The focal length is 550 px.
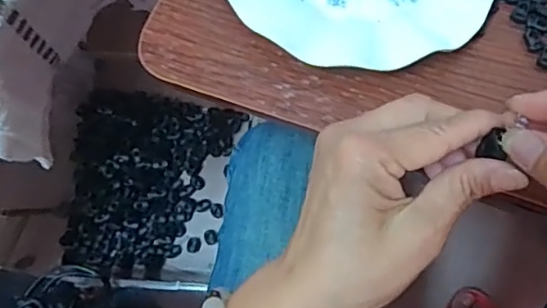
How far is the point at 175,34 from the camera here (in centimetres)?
36.0

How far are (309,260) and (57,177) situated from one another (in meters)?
0.68

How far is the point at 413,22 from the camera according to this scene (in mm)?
336

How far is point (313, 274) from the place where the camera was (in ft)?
0.84

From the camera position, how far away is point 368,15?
1.128 feet

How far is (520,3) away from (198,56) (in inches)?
8.32

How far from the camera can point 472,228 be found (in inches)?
32.47

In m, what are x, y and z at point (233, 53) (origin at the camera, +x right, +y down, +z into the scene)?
(-0.023, -0.064, 0.355)

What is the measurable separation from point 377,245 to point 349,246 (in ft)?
0.04

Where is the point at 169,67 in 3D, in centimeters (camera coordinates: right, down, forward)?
(-6.1, -5.5, 35.4)

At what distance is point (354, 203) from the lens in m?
0.24

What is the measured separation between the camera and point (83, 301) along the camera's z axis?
2.149 feet

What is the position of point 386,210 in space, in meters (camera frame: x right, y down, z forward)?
(0.051, 0.025, 0.243)

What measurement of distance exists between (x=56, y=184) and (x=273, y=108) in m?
0.60

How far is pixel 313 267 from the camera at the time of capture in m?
0.26

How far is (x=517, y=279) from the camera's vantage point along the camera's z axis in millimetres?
762
